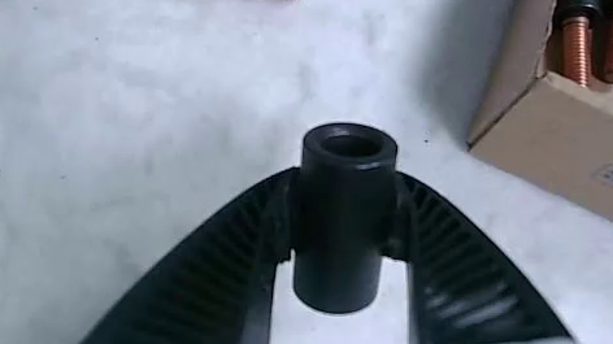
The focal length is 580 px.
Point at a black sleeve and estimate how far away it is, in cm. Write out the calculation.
Pixel: (344, 169)
Edge pixels: (344, 123), (349, 313)
Size in the image = √((349 − 344)² + (313 − 123)²) = 190 px
Real size ≈ 4.1 cm
Depth = focal length × real size / size in the image = 580 × 4.1 / 190 = 12.5 cm
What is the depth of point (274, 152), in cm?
17.9
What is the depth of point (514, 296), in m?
0.092
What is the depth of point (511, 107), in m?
0.157
